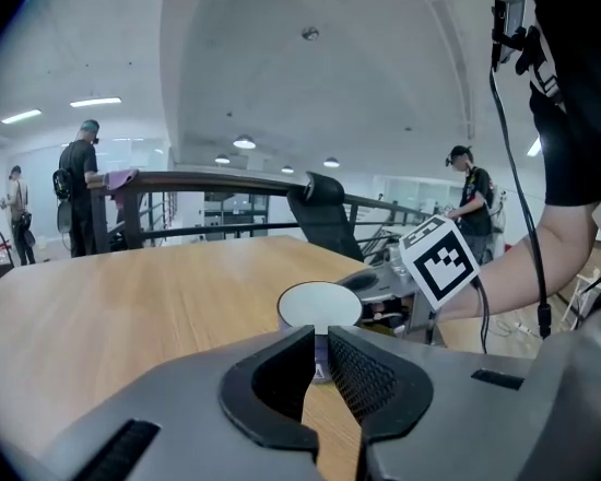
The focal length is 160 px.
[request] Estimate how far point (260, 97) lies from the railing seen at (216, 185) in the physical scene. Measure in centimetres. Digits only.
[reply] 336
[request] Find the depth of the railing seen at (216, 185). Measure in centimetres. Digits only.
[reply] 66
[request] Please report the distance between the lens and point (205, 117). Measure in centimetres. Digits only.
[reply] 313
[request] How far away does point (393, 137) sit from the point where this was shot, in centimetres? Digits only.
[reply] 350
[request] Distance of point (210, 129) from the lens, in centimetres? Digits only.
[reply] 363
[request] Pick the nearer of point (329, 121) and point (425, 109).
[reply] point (425, 109)
